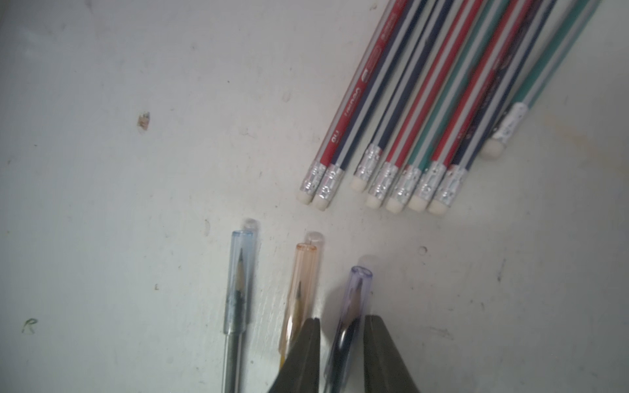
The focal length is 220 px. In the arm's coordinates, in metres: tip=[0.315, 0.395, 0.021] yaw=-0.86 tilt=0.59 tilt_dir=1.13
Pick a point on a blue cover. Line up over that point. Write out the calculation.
Blue cover: at (241, 265)
Spot straight below the gripper: (336, 325)
Offset right in the image ≈ -0.051 m
Offset up in the image ≈ 0.023 m
Image right, in the arm's axes = (cos(yaw), sin(yaw)) = (cos(-0.86), sin(-0.86)) = (0.652, -0.758)
Image up, in the arm's axes = (-sin(yaw), cos(yaw)) = (0.758, 0.652)
Move = offset right × image right + offset up × image up = -0.051 × (0.652, -0.758) + 0.023 × (0.758, 0.652) = (-0.016, 0.054) m
Goal = tip + move = (0.315, 0.395) + (-0.016, 0.054) = (0.299, 0.449) m
Distance to move = √((-0.016)² + 0.054²) = 0.056 m
Lined up before the move (within 0.02 m)? 0.056 ≥ 0.02, so no
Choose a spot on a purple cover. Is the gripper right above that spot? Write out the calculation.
Purple cover: at (357, 293)
Spot straight below the gripper: (336, 325)
Offset right in the image ≈ 0.009 m
Offset up in the image ≈ 0.016 m
Image right, in the arm's axes = (cos(yaw), sin(yaw)) = (cos(-0.86), sin(-0.86)) = (0.652, -0.758)
Image up, in the arm's axes = (-sin(yaw), cos(yaw)) = (0.758, 0.652)
Move = offset right × image right + offset up × image up = 0.009 × (0.652, -0.758) + 0.016 × (0.758, 0.652) = (0.018, 0.004) m
Goal = tip + move = (0.315, 0.395) + (0.018, 0.004) = (0.333, 0.399) m
Distance to move = √(0.018² + 0.004²) = 0.018 m
Lined up (within 0.02 m)? 0.018 < 0.02, so yes
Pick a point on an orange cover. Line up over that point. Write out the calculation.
Orange cover: at (304, 271)
Spot straight below the gripper: (336, 325)
Offset right in the image ≈ -0.016 m
Offset up in the image ≈ 0.022 m
Image right, in the arm's axes = (cos(yaw), sin(yaw)) = (cos(-0.86), sin(-0.86)) = (0.652, -0.758)
Image up, in the arm's axes = (-sin(yaw), cos(yaw)) = (0.758, 0.652)
Move = offset right × image right + offset up × image up = -0.016 × (0.652, -0.758) + 0.022 × (0.758, 0.652) = (0.006, 0.026) m
Goal = tip + move = (0.315, 0.395) + (0.006, 0.026) = (0.321, 0.421) m
Distance to move = √(0.006² + 0.026²) = 0.027 m
Lined up before the move (within 0.02 m)? 0.027 ≥ 0.02, so no
